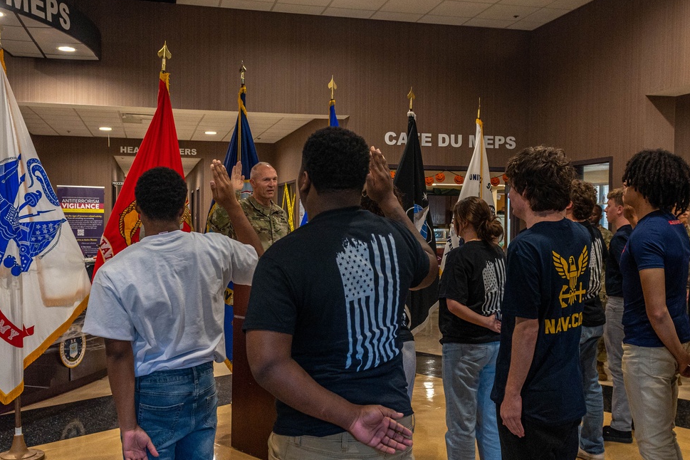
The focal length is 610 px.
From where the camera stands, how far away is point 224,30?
649 cm

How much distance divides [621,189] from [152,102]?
15.1 ft

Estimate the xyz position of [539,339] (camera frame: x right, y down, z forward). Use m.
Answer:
(0.62, 0.35, 1.93)

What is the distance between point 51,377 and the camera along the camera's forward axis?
484cm

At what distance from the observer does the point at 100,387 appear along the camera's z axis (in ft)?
17.1

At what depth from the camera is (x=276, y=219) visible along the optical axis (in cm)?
424

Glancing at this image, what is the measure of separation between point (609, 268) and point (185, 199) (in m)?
2.99

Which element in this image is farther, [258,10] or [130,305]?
[258,10]

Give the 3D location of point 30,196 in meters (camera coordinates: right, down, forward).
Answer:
(-1.81, -0.19, 3.49)

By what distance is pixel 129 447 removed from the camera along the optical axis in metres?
1.75

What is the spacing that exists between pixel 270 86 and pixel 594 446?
4809 millimetres

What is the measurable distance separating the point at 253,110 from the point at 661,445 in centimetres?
530

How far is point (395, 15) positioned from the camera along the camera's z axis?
6762mm

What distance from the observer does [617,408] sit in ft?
12.6

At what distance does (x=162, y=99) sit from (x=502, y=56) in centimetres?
459

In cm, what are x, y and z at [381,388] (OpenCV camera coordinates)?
(8, 34, 129)

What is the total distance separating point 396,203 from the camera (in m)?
1.67

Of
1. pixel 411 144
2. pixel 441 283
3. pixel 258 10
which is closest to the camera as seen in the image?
pixel 441 283

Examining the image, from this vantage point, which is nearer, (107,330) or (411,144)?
(107,330)

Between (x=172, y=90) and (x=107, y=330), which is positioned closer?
(x=107, y=330)

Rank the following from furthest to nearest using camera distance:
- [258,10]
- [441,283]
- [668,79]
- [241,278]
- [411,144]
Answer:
[258,10] → [668,79] → [411,144] → [441,283] → [241,278]

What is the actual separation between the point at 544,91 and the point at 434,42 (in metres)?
1.42

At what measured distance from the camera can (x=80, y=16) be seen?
18.1ft
